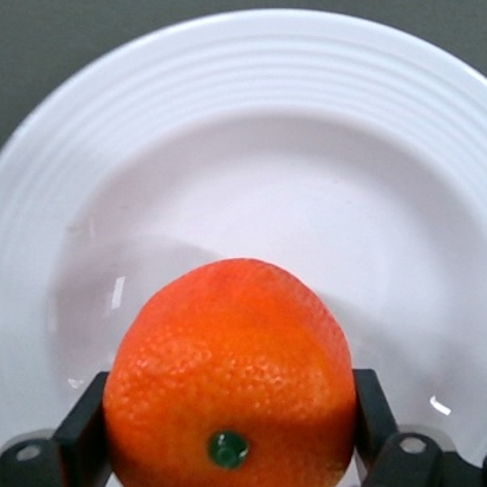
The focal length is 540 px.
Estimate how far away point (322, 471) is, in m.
0.127
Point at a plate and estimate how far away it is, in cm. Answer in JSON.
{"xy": [321, 144], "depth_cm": 18.3}
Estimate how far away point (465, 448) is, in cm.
19.5
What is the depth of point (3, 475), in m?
0.105
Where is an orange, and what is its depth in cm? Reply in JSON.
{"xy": [229, 389], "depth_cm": 11.9}
